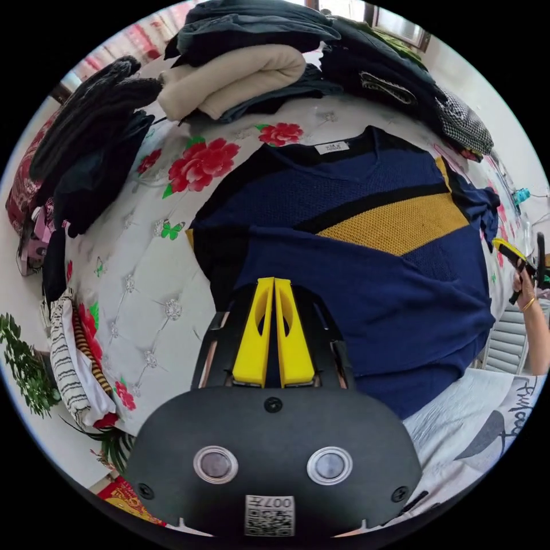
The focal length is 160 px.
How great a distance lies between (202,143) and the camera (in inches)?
9.71

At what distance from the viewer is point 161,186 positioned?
0.245 meters

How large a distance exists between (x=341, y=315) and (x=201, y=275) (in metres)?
0.201

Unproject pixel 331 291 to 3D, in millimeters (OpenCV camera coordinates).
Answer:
(68, 14, 195)

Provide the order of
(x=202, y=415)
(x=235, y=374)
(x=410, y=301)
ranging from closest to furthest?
(x=202, y=415), (x=235, y=374), (x=410, y=301)

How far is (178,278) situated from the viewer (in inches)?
8.82

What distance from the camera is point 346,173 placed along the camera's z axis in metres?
0.212

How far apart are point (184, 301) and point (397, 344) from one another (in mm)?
321

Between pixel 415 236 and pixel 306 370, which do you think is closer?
pixel 306 370

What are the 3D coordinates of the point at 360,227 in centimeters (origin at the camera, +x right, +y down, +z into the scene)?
(11.7, -7.3, 20.2)

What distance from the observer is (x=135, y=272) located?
232mm

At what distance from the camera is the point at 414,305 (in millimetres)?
181

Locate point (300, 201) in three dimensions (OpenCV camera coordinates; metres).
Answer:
(0.033, -0.110, 0.210)

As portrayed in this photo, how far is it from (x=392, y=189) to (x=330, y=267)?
7.17 inches

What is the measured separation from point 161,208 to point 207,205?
4.34 inches

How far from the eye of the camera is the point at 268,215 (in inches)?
8.31

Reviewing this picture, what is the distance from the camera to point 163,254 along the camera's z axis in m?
0.230

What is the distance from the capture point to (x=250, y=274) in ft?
0.672

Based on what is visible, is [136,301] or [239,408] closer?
[239,408]

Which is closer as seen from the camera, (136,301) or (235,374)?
(235,374)

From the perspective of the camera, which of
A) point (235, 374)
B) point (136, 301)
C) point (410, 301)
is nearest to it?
point (235, 374)

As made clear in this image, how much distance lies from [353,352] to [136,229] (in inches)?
17.08

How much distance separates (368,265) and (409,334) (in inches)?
4.95
